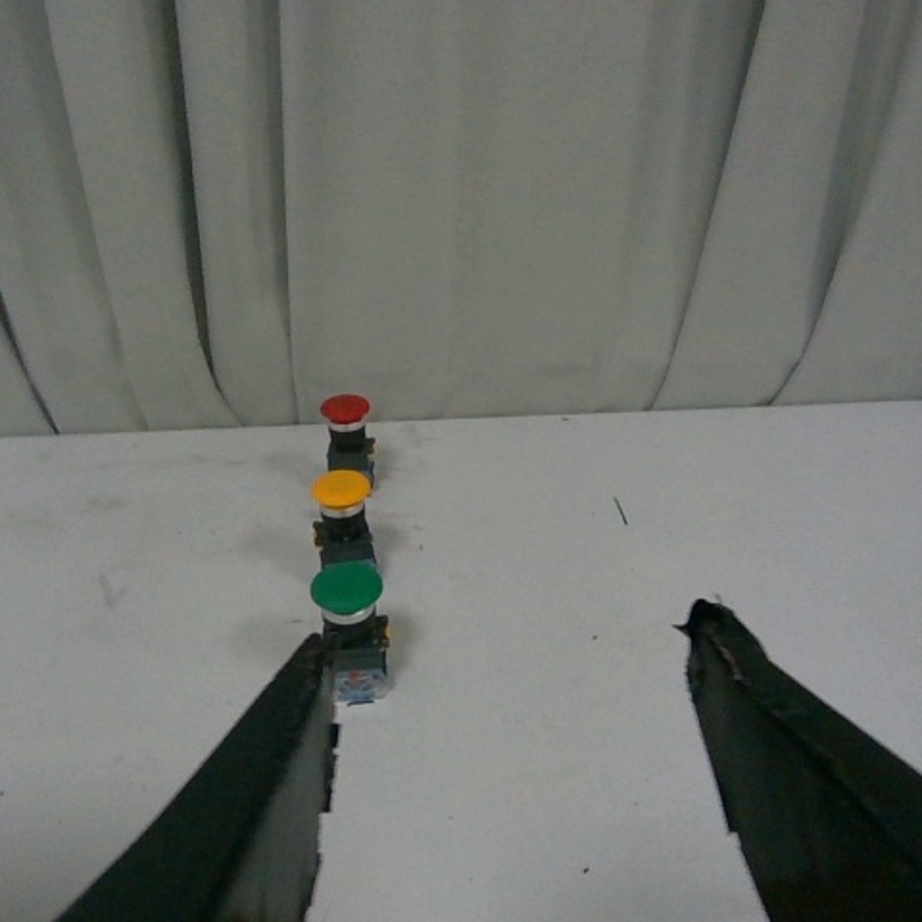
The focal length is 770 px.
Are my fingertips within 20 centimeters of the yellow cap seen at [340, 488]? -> No
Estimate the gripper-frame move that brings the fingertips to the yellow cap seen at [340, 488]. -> 5.7 centimeters left, 18.5 centimeters down, 34.1 centimeters forward
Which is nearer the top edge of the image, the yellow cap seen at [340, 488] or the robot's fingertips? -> The yellow cap seen at [340, 488]
